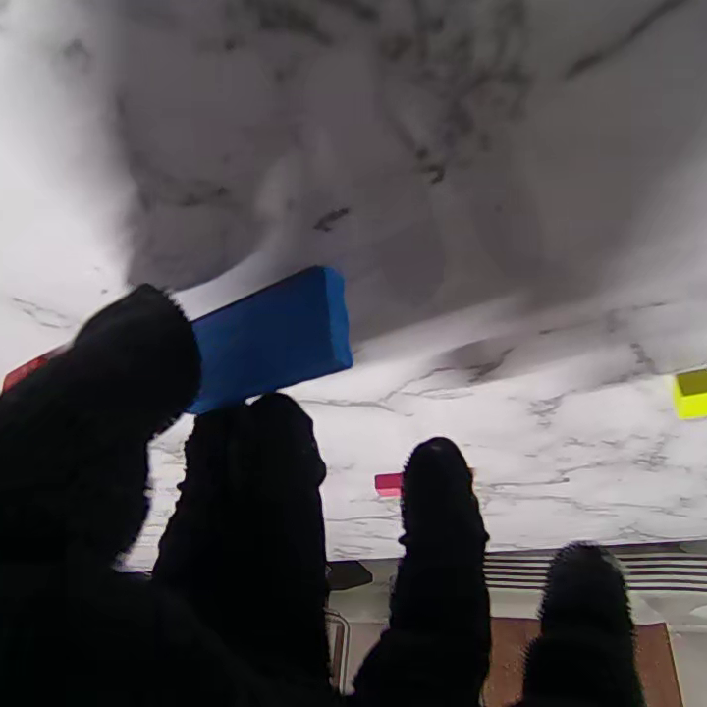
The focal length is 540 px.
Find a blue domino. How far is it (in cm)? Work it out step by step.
Location: (274, 345)
Edges: (250, 296), (279, 388)
Span in pixels = sqrt((279 - 250)**2 + (388 - 296)**2) = 96 px
Real span ~ 2.0 cm
Depth = focal length * real span / span in pixels = 540 * 2.0 / 96 = 11.2 cm
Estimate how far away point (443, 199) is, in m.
0.086
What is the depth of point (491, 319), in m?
0.120
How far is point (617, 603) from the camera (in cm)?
12.3
